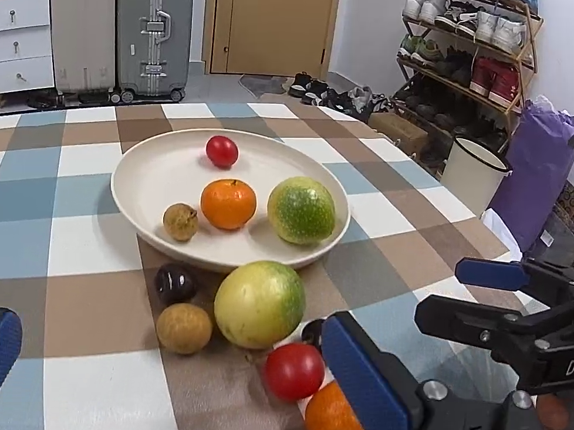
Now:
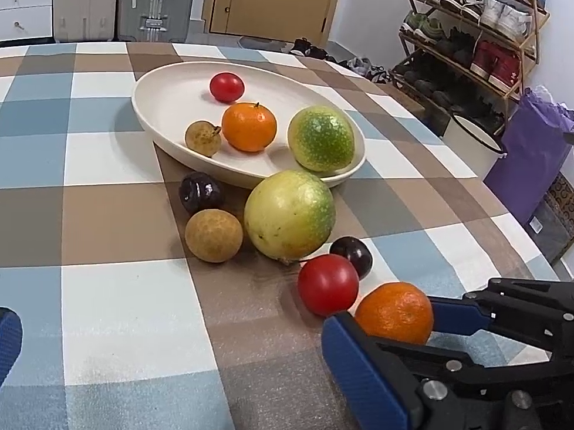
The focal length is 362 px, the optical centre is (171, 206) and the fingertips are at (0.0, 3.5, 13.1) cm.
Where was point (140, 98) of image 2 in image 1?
[119, 182]
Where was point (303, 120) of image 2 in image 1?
[280, 195]
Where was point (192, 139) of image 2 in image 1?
[168, 225]
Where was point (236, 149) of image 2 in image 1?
[215, 227]
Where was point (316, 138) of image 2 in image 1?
[293, 214]
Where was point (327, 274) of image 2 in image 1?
[292, 364]
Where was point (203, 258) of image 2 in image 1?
[174, 351]
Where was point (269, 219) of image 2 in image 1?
[234, 316]
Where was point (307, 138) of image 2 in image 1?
[284, 214]
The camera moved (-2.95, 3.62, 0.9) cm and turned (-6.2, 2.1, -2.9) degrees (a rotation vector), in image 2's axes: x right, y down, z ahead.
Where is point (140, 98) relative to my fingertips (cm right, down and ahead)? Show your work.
In image 1: (119, 182)
Lens distortion: too large to triangulate
Depth by eye ≈ 33.0 cm
Right of the camera ≈ -2.9 cm
Down from the camera ≈ -10.2 cm
From the fingertips = (right, down, depth) − fingertips = (-2.9, -10.2, 33.0) − (0.0, 3.5, 13.1) = (-2.9, -13.7, 19.9) cm
Would closing now pinch that exact spot? no
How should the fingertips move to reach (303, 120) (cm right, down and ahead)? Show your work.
In image 1: (280, 195)
Lens distortion: too large to triangulate
Depth by eye ≈ 28.8 cm
Right of the camera ≈ 11.2 cm
Down from the camera ≈ -7.4 cm
From the fingertips = (right, down, depth) − fingertips = (11.2, -7.4, 28.8) − (0.0, 3.5, 13.1) = (11.2, -10.9, 15.7) cm
Would closing now pinch that exact spot? no
